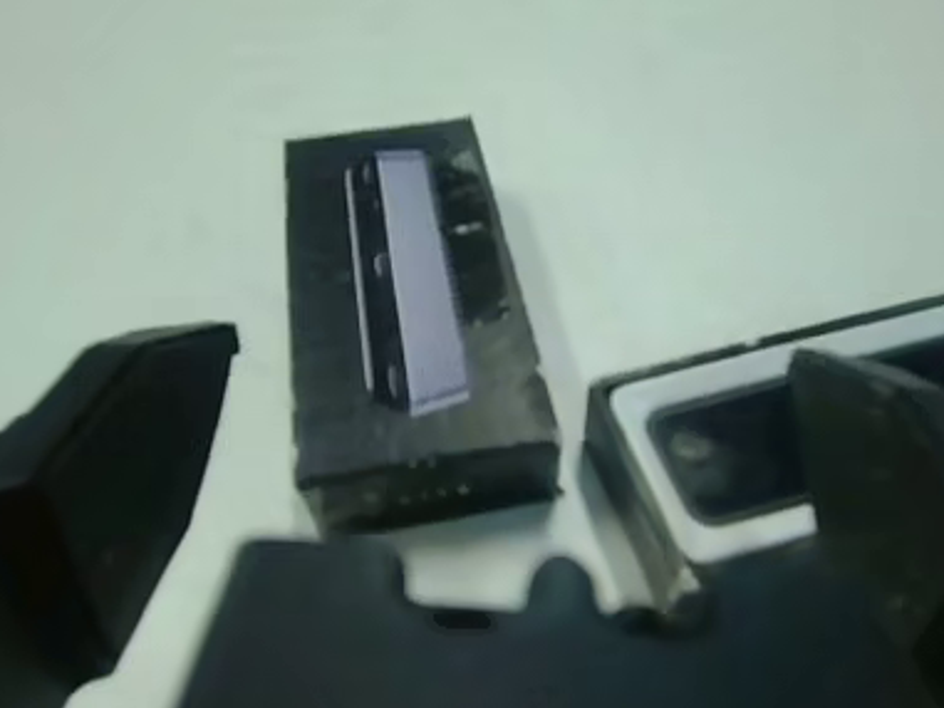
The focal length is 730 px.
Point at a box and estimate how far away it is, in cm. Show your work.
Pixel: (424, 409)
Endpoints: (290, 340), (524, 311)
Size in pixels = √((524 − 290)² + (340 − 311)²) = 236 px
Real size ≈ 5.7 cm
Depth = focal length × real size ÷ size in pixels = 730 × 5.7 ÷ 236 = 17.6 cm
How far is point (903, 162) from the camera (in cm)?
24.3
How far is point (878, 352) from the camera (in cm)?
17.6
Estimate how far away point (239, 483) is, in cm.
18.7
